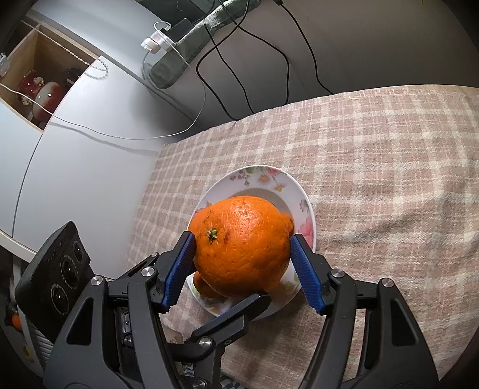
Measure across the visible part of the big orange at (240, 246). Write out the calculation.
Real size ~ 5.7 cm
Edge pixels: (196, 250), (289, 242)
Size in the image = sqrt((289 - 196)**2 + (250 - 242)**2) = 93 px
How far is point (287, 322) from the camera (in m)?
0.135
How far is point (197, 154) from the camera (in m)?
0.375
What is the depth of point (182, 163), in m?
0.400
